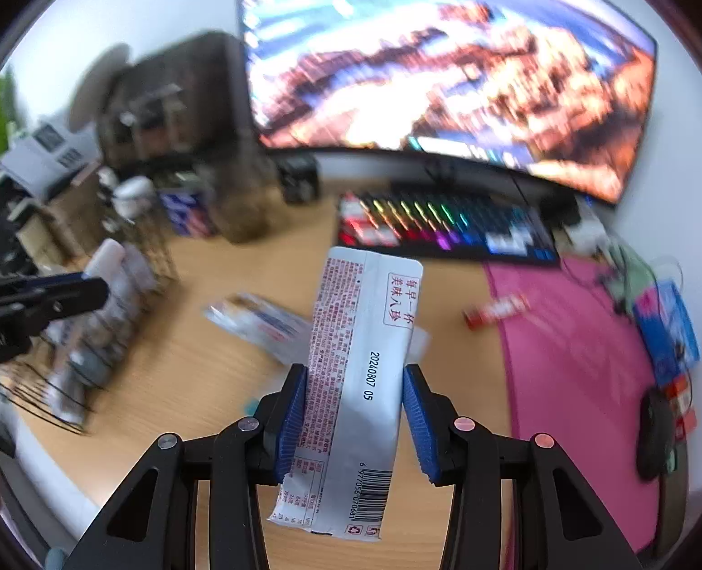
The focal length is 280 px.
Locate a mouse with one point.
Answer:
(656,435)

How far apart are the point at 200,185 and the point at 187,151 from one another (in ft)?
0.34

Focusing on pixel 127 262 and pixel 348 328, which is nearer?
pixel 348 328

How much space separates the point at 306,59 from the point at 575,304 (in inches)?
17.41

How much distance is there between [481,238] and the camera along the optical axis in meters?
0.32

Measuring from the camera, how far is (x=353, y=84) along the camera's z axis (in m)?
0.26

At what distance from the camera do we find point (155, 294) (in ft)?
0.97

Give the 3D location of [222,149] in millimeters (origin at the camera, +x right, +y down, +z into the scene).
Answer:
(-170, -182, 314)

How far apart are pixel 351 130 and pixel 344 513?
0.35 m

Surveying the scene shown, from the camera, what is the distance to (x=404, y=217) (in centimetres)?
34.7

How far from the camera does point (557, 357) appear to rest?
0.745ft

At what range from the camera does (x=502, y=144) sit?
0.903ft

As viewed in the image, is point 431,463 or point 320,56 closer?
point 431,463

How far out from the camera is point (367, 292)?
0.450 ft

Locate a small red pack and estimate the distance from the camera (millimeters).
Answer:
(498, 311), 261 millimeters

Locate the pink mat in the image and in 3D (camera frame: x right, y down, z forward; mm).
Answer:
(570, 354), at (240, 72, 228)

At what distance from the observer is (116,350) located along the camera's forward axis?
0.726ft

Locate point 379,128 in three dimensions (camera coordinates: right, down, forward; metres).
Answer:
(0.033, -0.188, 0.295)

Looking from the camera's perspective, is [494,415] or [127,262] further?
[127,262]

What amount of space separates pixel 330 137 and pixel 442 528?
411 millimetres
